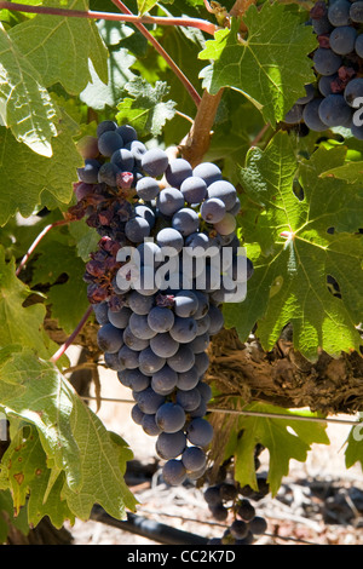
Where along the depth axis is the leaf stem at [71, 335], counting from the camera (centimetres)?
59.8 cm
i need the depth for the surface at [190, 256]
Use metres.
0.529 m
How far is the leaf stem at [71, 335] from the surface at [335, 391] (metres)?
0.163 m
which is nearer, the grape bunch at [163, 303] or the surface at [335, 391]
the grape bunch at [163, 303]
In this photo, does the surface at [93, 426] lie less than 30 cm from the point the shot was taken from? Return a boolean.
false
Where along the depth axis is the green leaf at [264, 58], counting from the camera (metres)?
0.553 m
